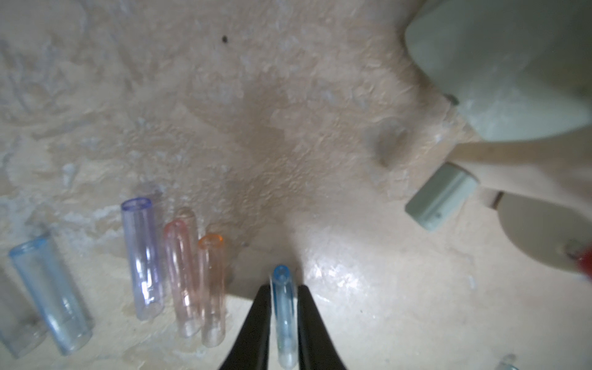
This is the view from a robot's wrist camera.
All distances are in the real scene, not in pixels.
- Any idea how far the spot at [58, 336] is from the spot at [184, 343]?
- 48 mm
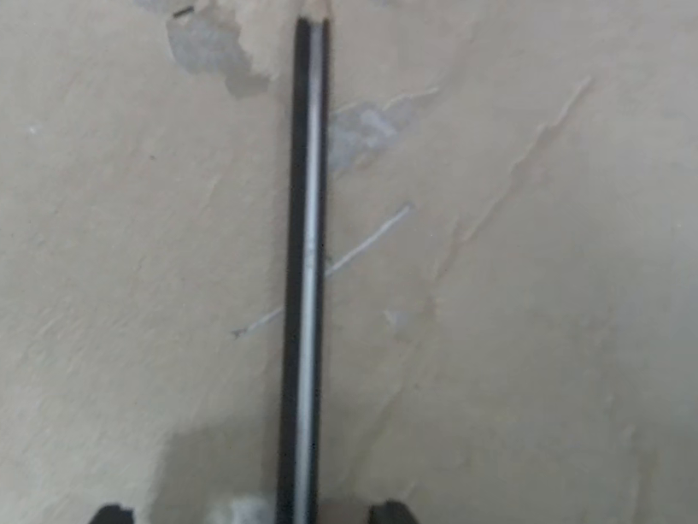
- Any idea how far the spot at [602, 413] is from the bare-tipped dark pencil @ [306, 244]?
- 56 mm
